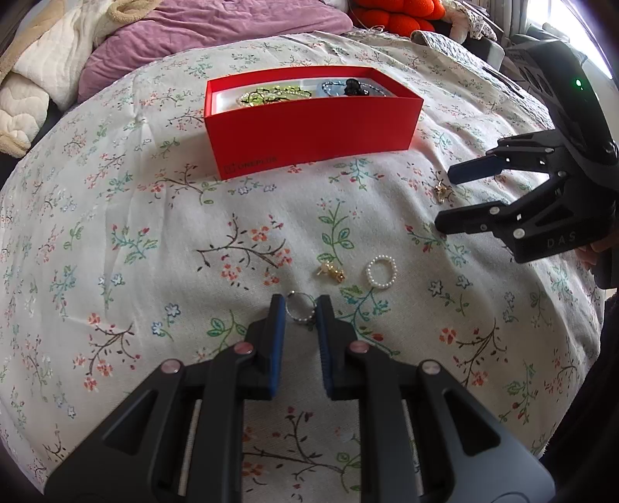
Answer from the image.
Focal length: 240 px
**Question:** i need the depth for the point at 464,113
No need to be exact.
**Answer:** Approximately 0.26 m.

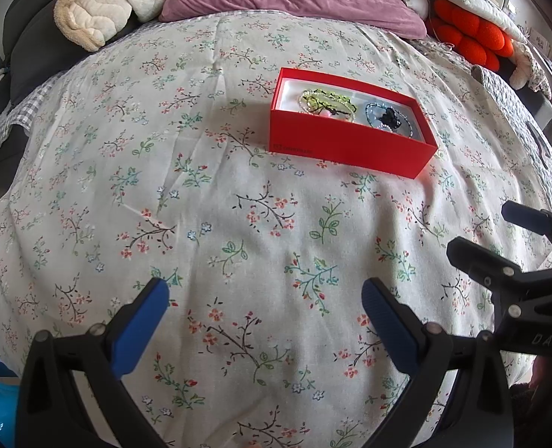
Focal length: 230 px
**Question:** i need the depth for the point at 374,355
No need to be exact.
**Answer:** Approximately 0.15 m.

